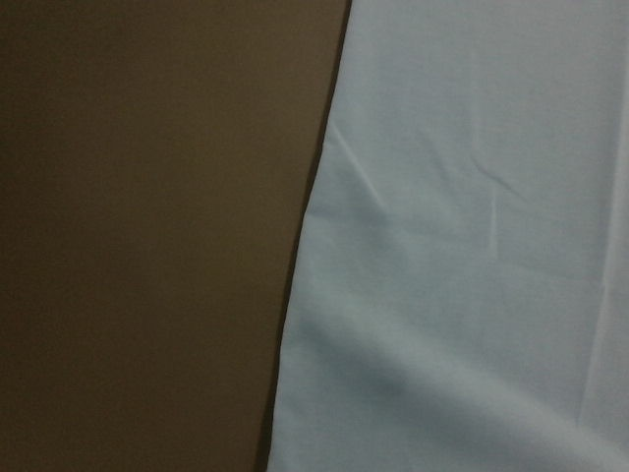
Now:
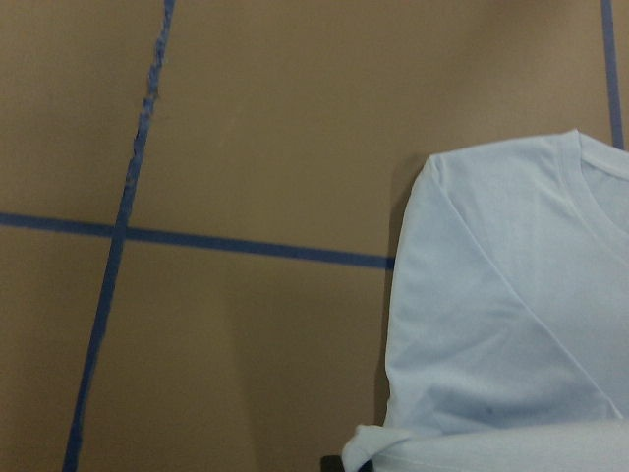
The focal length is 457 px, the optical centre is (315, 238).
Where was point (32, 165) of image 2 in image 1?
out of view
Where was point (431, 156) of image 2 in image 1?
out of view
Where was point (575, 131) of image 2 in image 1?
out of view
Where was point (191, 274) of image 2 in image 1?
out of view
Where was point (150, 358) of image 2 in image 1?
out of view
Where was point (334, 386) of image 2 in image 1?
out of view
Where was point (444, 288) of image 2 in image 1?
out of view
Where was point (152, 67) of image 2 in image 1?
out of view
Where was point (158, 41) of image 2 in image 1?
out of view
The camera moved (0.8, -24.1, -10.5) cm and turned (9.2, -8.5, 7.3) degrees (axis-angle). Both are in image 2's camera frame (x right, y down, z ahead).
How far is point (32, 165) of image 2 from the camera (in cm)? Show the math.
In image 1: out of view, so can't triangulate
Depth ≈ 36.6 cm
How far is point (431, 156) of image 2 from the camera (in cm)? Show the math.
In image 1: out of view, so can't triangulate
Depth ≈ 37.5 cm
